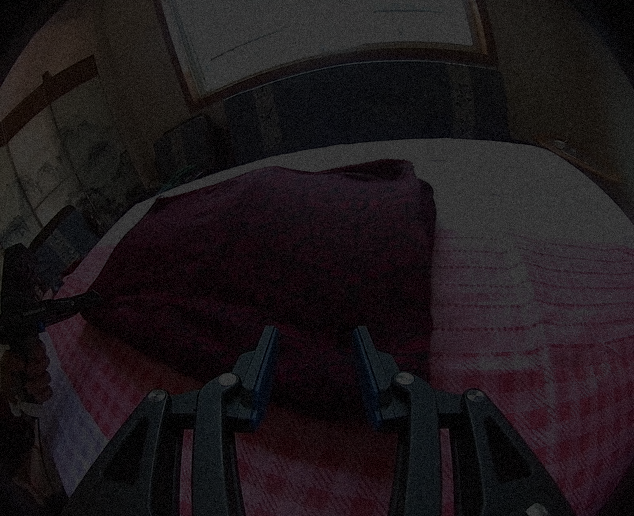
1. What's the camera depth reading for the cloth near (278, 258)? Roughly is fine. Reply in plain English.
The cloth near (278, 258) appears at a camera distance of 170 millimetres.
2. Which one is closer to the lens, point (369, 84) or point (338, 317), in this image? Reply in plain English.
Of point (369, 84) and point (338, 317), the camera is closer to point (338, 317).
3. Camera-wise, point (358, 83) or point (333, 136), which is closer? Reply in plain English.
Of point (358, 83) and point (333, 136), the lower depth value goes to point (358, 83).
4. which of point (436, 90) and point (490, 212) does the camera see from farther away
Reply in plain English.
Depth comparison of point (436, 90) and point (490, 212): the farther is point (436, 90).
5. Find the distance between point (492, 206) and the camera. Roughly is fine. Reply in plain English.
The camera sees point (492, 206) at a depth of 219 millimetres.
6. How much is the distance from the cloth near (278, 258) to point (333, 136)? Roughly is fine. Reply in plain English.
The direct distance between the cloth near (278, 258) and point (333, 136) works out to 1147 millimetres.
